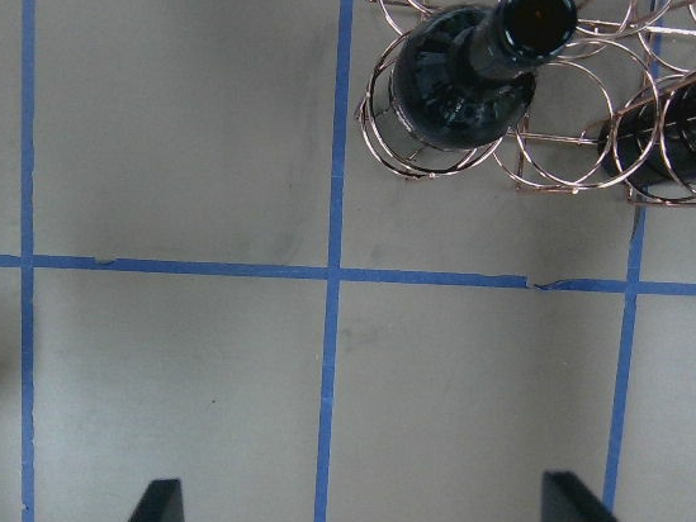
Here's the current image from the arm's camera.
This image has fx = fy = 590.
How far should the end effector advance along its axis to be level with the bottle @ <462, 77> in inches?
4.8 in along the approach axis.
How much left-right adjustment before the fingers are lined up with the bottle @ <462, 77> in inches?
2.2 in to the right or so.
